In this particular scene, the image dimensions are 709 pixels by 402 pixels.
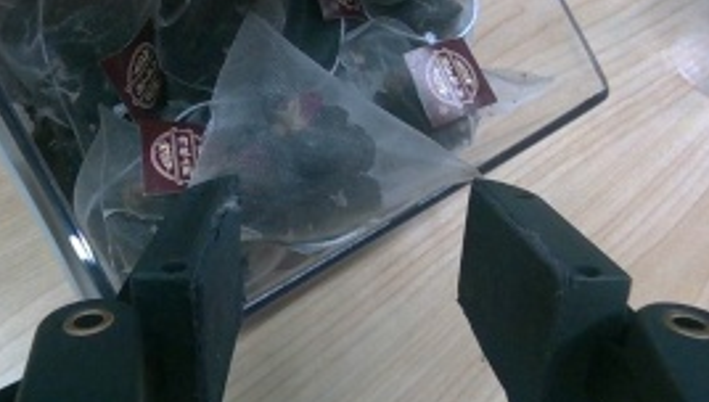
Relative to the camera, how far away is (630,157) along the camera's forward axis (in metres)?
0.246

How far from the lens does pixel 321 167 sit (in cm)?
13.1

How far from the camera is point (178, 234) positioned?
82mm

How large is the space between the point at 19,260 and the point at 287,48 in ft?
0.408

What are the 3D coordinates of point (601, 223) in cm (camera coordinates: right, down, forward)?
(9.2, 0.8, 22.4)

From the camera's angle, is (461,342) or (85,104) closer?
(85,104)

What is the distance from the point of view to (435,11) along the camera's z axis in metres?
0.153

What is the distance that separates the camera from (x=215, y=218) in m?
0.088

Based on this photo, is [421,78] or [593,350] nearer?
[593,350]

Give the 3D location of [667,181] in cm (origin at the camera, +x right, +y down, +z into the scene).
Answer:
(12.4, -0.8, 24.1)

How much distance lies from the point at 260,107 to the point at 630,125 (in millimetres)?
189

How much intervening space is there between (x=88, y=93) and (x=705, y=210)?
8.89 inches

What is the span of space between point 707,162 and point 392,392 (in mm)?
169

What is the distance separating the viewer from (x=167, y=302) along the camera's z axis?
7.1 cm

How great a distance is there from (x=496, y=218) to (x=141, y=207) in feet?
0.225

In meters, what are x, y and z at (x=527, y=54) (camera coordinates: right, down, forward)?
(0.080, -0.069, 0.277)

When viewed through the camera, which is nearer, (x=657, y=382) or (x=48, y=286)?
(x=657, y=382)

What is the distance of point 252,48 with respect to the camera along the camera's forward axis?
129 mm

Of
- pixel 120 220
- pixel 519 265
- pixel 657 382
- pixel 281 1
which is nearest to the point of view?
pixel 657 382

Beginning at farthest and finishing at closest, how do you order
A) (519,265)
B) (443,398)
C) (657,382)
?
1. (443,398)
2. (519,265)
3. (657,382)

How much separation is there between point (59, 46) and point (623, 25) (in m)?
0.270

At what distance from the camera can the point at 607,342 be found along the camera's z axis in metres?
0.079

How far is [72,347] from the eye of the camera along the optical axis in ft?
0.206
